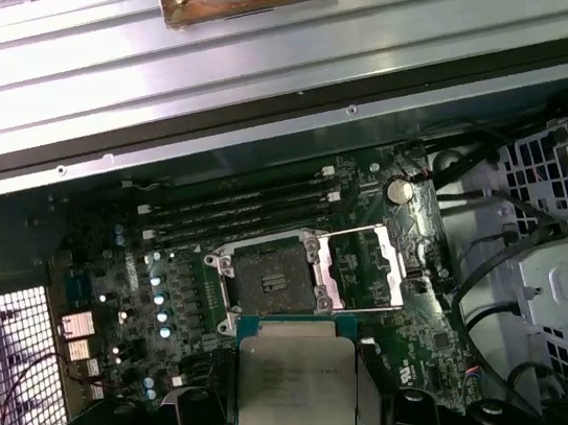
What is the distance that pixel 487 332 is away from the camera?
34.9 centimetres

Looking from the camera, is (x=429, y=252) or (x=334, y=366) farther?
(x=429, y=252)

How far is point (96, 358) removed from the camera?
31.8cm

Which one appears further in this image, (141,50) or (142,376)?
(141,50)

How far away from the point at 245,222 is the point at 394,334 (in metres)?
0.149

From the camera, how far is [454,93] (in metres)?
0.191

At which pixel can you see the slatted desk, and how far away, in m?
(253, 63), 0.364 m

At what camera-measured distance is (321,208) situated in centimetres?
33.5

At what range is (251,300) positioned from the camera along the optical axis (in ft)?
1.088

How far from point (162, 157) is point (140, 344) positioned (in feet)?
0.667

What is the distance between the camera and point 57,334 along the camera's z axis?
0.980ft

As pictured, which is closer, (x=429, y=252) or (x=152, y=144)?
(x=152, y=144)

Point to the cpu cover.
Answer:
(392, 261)

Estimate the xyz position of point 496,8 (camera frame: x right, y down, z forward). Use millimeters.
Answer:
(189, -182, 368)

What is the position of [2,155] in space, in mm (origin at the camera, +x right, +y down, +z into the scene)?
(-131, -27, 187)

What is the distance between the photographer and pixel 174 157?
0.189 meters

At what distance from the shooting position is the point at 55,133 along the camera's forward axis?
1.178ft

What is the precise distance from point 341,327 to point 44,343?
9.10 inches

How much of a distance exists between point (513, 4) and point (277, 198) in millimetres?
275
